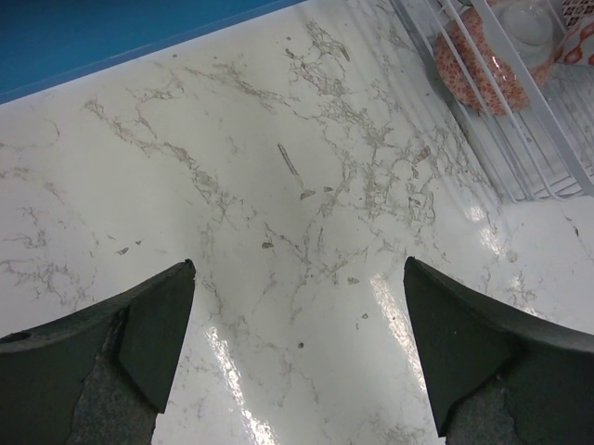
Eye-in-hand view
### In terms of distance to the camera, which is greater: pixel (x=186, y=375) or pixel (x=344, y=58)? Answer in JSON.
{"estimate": "pixel (x=344, y=58)"}

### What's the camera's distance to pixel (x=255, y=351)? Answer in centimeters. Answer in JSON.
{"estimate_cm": 31.4}

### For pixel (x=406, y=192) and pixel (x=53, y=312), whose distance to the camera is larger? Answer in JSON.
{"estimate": "pixel (x=406, y=192)"}

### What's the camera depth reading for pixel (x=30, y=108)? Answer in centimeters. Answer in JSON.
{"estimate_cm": 33.2}

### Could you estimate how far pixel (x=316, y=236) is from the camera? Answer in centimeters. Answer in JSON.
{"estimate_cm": 34.1}

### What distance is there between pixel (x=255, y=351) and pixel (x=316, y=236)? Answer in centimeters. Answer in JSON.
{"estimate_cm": 11.6}

